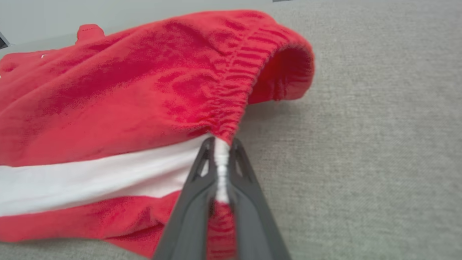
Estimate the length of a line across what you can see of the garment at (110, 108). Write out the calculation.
True size ≈ 11.3 cm
Edge pixels: (110, 35), (110, 242)
Size in the image = 242 - 35 = 207 px
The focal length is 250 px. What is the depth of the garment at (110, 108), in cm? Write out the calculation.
Depth = focal length * true size / size in the image = 250 * 11.3 / 207 = 13.6 cm
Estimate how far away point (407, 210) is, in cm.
9.6
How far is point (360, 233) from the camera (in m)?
0.09
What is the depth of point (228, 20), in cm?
11.3
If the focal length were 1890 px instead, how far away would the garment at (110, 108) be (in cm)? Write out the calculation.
Depth = focal length * true size / size in the image = 1890 * 11.3 / 207 = 103.2 cm
